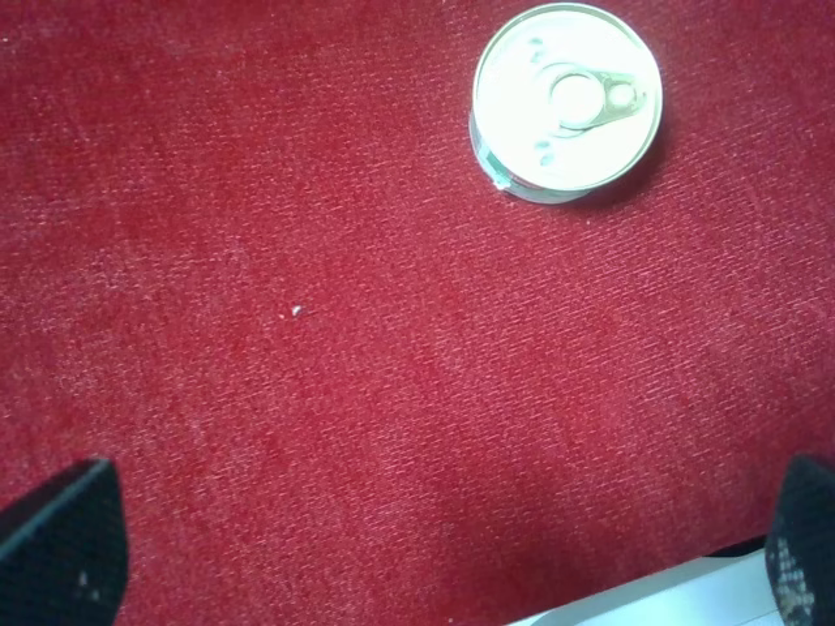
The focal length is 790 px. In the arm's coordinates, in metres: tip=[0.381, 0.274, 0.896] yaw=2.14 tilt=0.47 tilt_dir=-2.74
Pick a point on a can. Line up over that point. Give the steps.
Can: at (566, 88)
Going straight down, the gripper lands at: (394, 427)
Error right in the picture ≈ 0.059 m
Error up in the picture ≈ 0.118 m
Picture right, in the arm's axes = (cos(yaw), sin(yaw)) = (cos(2.14), sin(2.14)) = (-0.539, 0.842)
Picture up, in the arm's axes = (-sin(yaw), cos(yaw)) = (-0.842, -0.539)
Move = error right * picture right + error up * picture up = 0.059 * (-0.539, 0.842) + 0.118 * (-0.842, -0.539) = (-0.131, -0.014) m
Goal = tip + move = (0.381, 0.274) + (-0.131, -0.014) = (0.250, 0.260) m
Length of the move = sqrt((-0.131)^2 + (-0.014)^2) = 0.132 m
Already lined up (within 0.02 m)? 0.132 >= 0.02, so no
